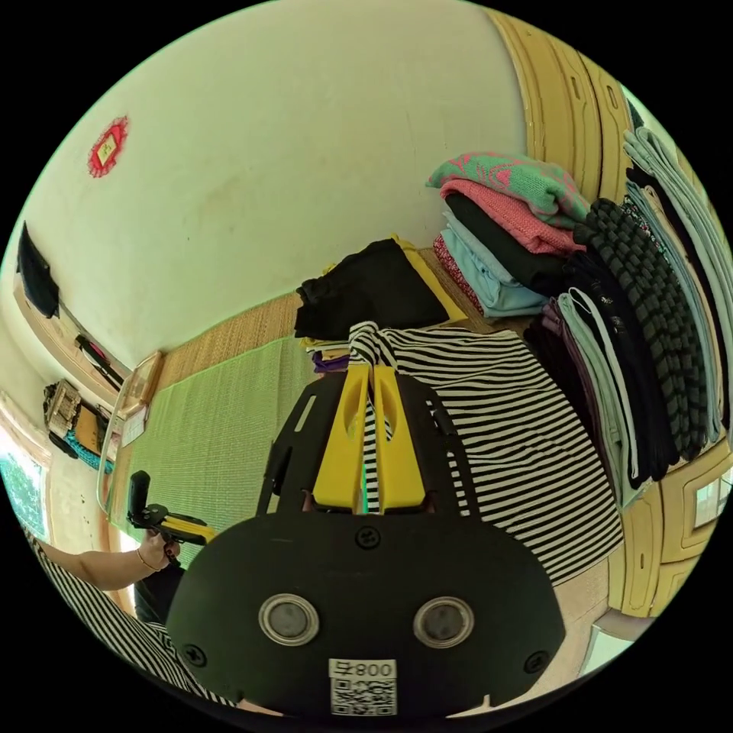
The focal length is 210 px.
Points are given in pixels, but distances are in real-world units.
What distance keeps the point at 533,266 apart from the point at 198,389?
119.6 cm

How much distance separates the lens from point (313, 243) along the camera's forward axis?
0.751 m

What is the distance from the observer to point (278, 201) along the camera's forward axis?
1.927 feet

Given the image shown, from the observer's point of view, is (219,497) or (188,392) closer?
(219,497)

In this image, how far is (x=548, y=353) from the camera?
37.4cm

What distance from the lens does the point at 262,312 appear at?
2.896 feet

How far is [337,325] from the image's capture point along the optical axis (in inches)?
17.92

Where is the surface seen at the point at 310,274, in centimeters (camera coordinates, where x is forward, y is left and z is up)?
(86.3, 26.4, 42.8)

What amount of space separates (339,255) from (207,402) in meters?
0.796

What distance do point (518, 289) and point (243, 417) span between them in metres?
0.890

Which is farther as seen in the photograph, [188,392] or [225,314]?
[225,314]

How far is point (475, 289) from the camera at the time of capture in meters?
0.538

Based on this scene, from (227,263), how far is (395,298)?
30.33 inches

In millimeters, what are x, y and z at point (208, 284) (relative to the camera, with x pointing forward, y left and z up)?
(775, 750, 405)

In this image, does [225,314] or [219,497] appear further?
[225,314]

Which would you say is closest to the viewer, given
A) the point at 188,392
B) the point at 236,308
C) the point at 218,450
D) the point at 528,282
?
the point at 528,282

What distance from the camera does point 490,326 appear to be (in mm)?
545

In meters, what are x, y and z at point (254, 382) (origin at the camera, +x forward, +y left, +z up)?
(0.665, 0.395, -0.035)

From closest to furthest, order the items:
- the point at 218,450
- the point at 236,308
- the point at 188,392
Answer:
the point at 218,450 < the point at 188,392 < the point at 236,308

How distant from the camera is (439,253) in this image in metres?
0.680

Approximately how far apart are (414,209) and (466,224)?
0.283 m

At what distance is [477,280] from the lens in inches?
21.08

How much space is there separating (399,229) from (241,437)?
94.7 centimetres
